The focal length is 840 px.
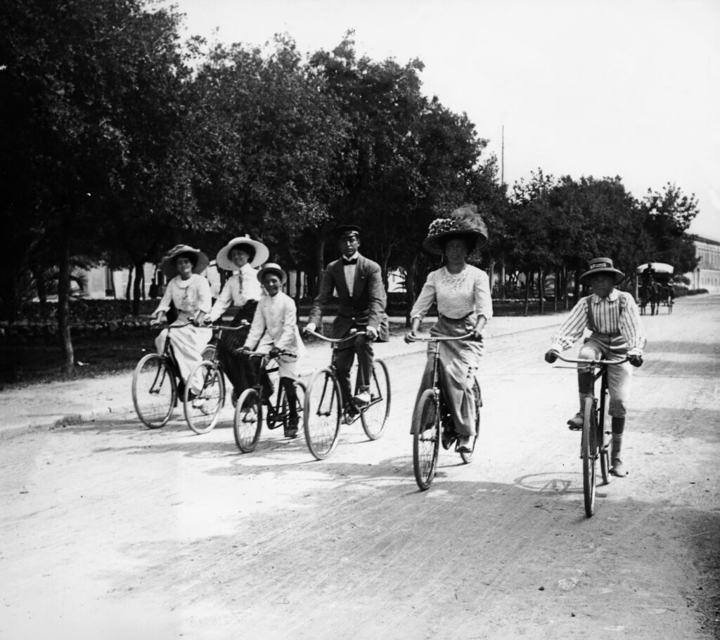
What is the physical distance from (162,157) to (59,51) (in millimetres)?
2227

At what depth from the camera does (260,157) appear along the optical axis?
61.1 ft

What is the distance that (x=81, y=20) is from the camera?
1187 cm

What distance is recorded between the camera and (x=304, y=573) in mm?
4355

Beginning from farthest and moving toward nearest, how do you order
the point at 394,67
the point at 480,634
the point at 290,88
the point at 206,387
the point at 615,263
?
the point at 615,263 > the point at 394,67 > the point at 290,88 > the point at 206,387 > the point at 480,634

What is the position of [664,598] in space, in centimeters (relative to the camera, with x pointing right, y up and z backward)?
(146, -134, -402)

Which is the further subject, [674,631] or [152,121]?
[152,121]

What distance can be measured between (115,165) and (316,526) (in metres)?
8.84

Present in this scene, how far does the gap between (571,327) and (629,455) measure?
1777 millimetres

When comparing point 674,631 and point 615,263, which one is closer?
point 674,631

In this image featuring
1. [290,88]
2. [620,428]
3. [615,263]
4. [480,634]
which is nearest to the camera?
[480,634]

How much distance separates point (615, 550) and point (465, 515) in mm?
1044

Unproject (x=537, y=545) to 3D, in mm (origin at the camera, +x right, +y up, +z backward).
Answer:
(1026, -1304, -4844)

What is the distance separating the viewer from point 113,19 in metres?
12.3

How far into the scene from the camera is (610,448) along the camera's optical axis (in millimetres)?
7449

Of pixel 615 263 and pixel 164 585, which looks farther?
pixel 615 263

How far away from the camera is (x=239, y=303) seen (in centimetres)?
890

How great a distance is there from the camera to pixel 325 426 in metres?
7.30

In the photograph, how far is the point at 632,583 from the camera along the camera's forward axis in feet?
13.8

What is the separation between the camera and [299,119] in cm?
1912

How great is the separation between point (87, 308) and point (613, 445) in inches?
935

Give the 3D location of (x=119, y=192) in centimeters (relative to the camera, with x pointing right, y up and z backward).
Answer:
(-396, 209, -1380)

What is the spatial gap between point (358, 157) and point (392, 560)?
19002 mm
